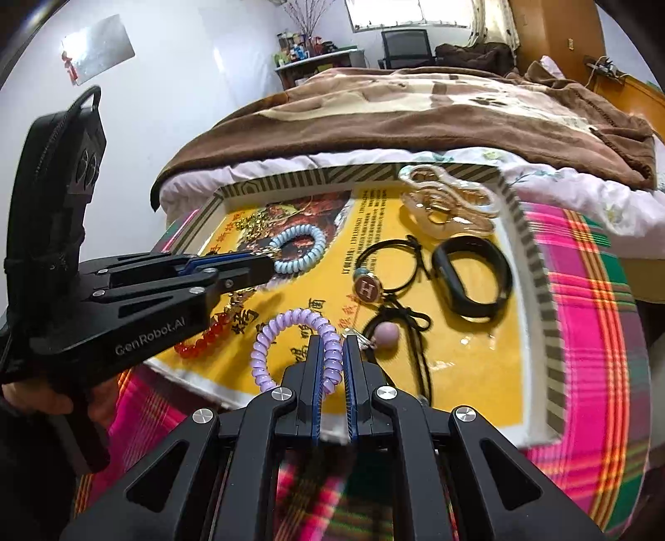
- If I'm looking through this camera, how far away is the point at (118, 262) (cm)? Round it.
- Roughly 12 cm from the viewpoint.
- Of the point at (219, 117) and the point at (538, 179), which one is farther from the camera?
- The point at (219, 117) is the more distant one.
- Do you think the point at (222, 363) or the point at (484, 96) is closer to the camera?
- The point at (222, 363) sits closer.
